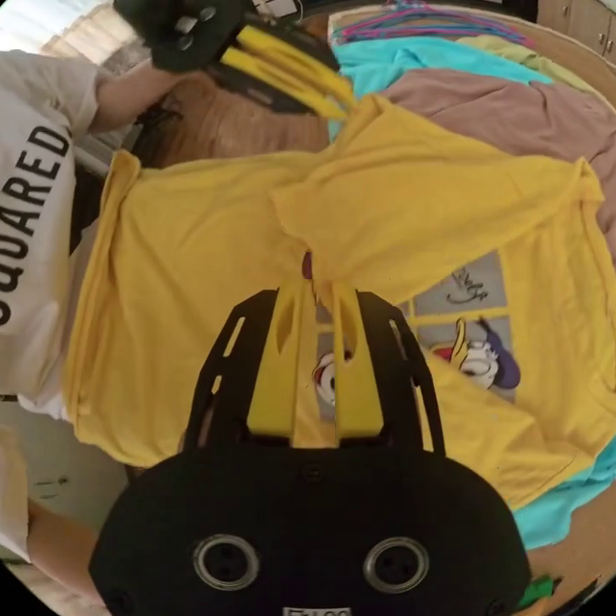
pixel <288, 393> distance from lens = 70 millimetres.
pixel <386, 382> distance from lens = 72 millimetres.
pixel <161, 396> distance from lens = 210 millimetres.
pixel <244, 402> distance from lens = 67 millimetres.
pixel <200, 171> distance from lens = 223 millimetres.
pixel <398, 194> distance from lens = 175 millimetres.
